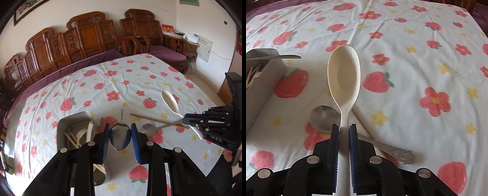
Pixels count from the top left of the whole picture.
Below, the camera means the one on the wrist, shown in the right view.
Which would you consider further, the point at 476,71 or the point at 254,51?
the point at 254,51

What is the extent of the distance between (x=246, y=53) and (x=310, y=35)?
7.28 inches

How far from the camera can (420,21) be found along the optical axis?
1.326 feet

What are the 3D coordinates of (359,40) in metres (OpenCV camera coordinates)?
(-0.016, -0.138, 0.358)

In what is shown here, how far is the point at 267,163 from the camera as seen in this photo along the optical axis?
0.631 feet

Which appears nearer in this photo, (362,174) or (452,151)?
(362,174)

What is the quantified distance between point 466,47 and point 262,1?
1.856 meters

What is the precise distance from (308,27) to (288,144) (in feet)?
1.221

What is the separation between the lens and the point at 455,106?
233 mm

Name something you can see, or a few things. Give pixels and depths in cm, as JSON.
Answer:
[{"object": "white plastic spoon", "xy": [344, 74], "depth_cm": 14.5}]

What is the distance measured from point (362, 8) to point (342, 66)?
1.402 ft

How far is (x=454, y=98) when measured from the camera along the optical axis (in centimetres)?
24.3

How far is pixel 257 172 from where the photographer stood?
5.9 cm

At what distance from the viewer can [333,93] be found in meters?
0.141

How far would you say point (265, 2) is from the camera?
1.193m

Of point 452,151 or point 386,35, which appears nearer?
point 452,151

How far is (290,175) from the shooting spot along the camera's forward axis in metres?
0.062

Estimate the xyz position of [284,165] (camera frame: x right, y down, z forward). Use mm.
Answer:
(-116, 101, 192)
